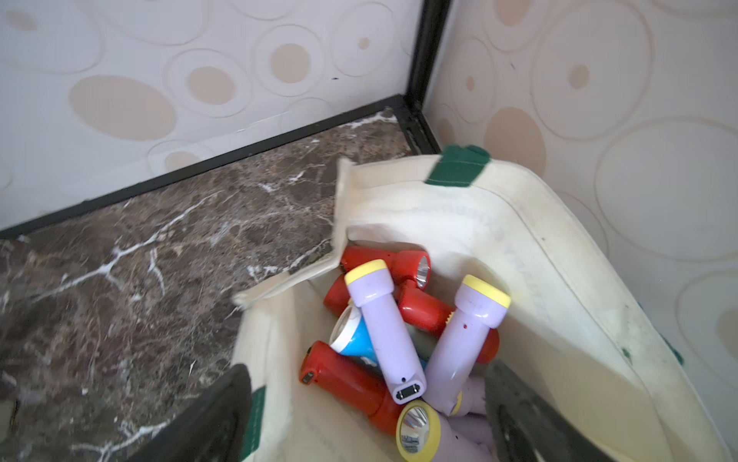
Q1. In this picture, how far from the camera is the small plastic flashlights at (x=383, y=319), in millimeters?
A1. Around 244mm.

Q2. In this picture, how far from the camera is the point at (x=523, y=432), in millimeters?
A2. Around 74mm.

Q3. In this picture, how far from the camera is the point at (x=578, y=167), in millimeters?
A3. Around 257mm.

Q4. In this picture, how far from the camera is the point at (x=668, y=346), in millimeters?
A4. Around 140mm.

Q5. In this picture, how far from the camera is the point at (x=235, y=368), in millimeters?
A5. Around 90mm.

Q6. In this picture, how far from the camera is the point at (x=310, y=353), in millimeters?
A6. Around 265mm.

